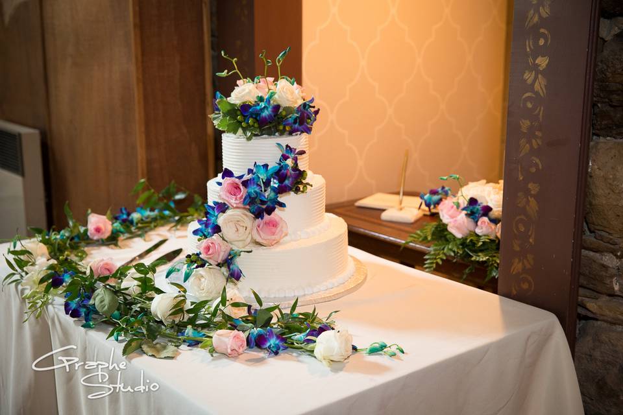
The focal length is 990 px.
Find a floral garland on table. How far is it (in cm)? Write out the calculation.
Location: (155, 305)
Edge pixels: (9, 247), (402, 351)
Apparent size = √((402 − 9)² + (351 − 247)²) = 407 px
Actual size ≈ 70.4 cm
Distance from the camera = focal length × actual size ÷ apparent size = 990 × 70.4 ÷ 407 = 171.2 cm
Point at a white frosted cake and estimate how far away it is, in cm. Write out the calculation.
Location: (305, 228)
Edge pixels: (252, 140), (313, 293)
Apparent size = √((313 − 252)² + (293 − 140)²) = 165 px
Actual size ≈ 30.6 cm
Distance from the camera = focal length × actual size ÷ apparent size = 990 × 30.6 ÷ 165 = 183.6 cm
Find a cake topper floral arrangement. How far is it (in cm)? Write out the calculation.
Location: (263, 104)
Edge pixels: (214, 98), (319, 109)
Apparent size = √((319 − 214)² + (109 − 98)²) = 106 px
Actual size ≈ 19.3 cm
Distance from the camera = focal length × actual size ÷ apparent size = 990 × 19.3 ÷ 106 = 180.3 cm
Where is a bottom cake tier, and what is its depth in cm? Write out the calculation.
Location: (294, 264)
Edge pixels: (189, 251), (349, 257)
Apparent size = √((349 − 189)² + (257 − 251)²) = 160 px
Actual size ≈ 29.4 cm
Distance from the camera = focal length × actual size ÷ apparent size = 990 × 29.4 ÷ 160 = 181.9 cm
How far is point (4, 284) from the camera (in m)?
1.94
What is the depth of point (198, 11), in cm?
265.9
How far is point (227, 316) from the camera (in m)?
1.65
